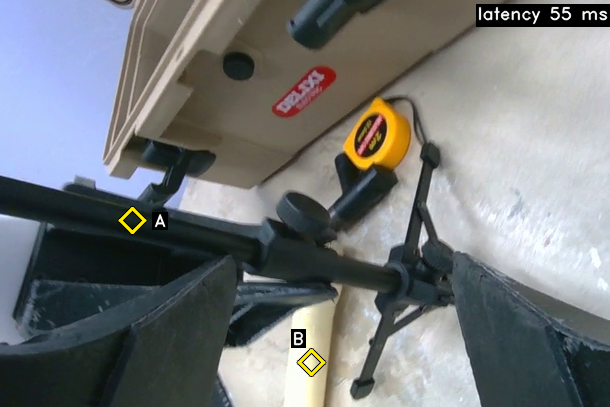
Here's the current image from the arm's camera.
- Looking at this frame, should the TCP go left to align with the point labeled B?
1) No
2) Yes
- 2
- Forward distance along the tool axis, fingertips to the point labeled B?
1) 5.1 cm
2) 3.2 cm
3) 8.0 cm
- 1
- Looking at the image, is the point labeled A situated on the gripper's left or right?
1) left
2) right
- 1
